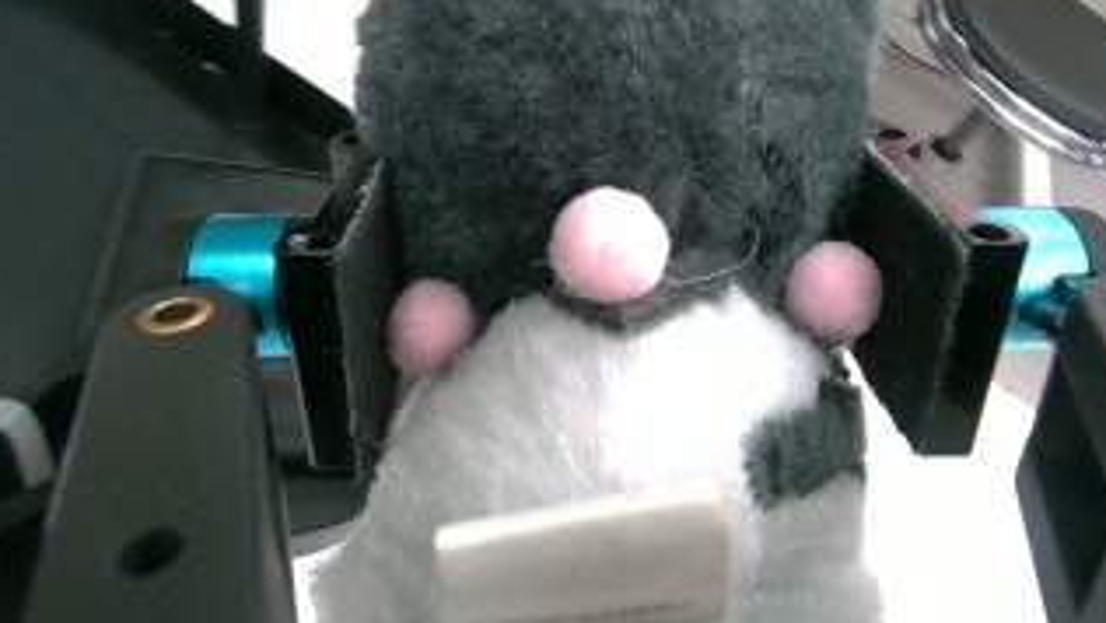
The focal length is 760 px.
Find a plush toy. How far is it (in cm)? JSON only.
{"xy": [621, 26], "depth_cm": 8.4}
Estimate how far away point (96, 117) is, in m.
0.290
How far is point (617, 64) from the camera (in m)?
0.084
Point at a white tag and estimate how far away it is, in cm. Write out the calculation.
Location: (614, 561)
Edge pixels: (443, 584), (728, 552)
Size in pixels = √((728 − 443)² + (584 − 552)²) = 287 px
Physical size ≈ 2.4 cm
Depth = focal length × physical size ÷ size in pixels = 760 × 2.4 ÷ 287 = 6.4 cm
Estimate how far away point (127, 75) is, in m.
0.304
